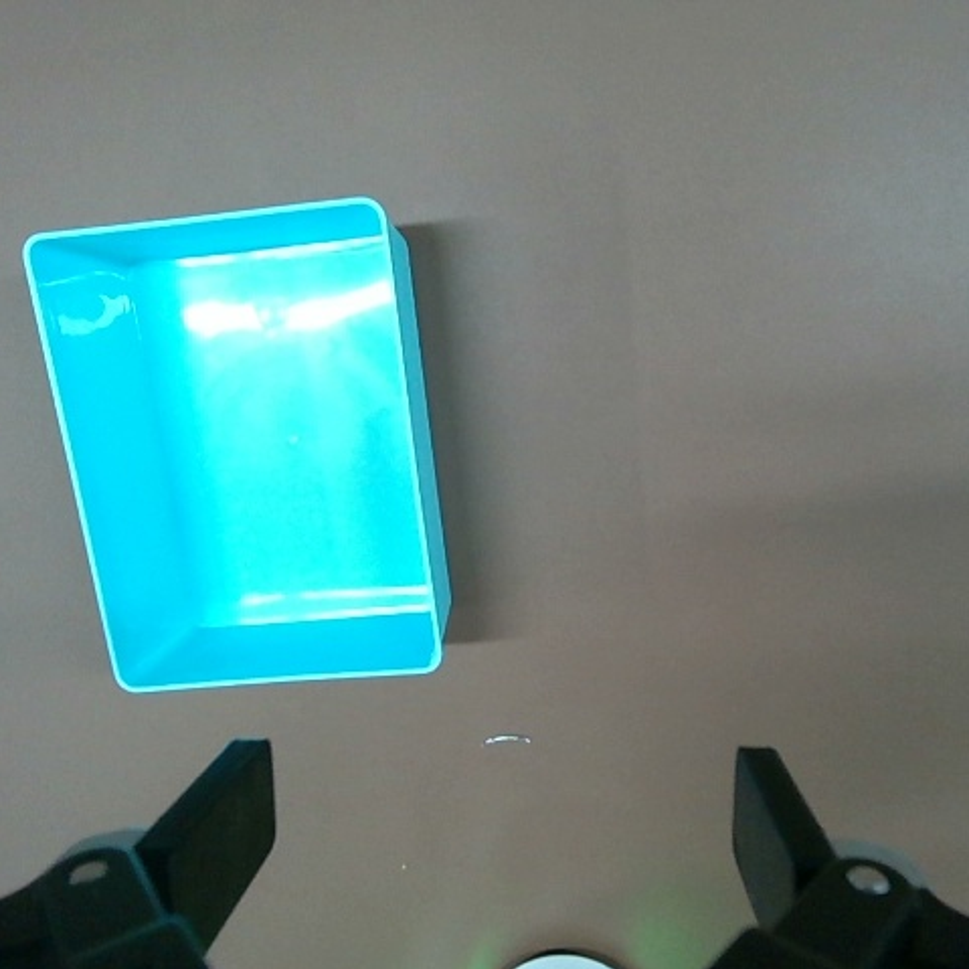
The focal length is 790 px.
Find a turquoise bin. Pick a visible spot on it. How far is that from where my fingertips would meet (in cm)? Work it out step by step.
Where the fingertips would meet: pixel (505, 790), depth: about 16.4 cm
Turquoise bin: pixel (235, 359), depth: about 61.6 cm
Ahead = object depth - fingertip depth = 61.6 - 16.4 = 45.2 cm
Right of the fingertips: about -24.1 cm
Down from the fingertips: about -16.9 cm
Distance = sqrt(ahead^2 + right^2 + down^2) = sqrt(45.2^2 + (-24.1)^2 + (-16.9)^2) = 53.9 cm
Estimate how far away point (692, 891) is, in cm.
69.4
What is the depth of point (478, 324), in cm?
60.3
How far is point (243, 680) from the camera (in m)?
0.559
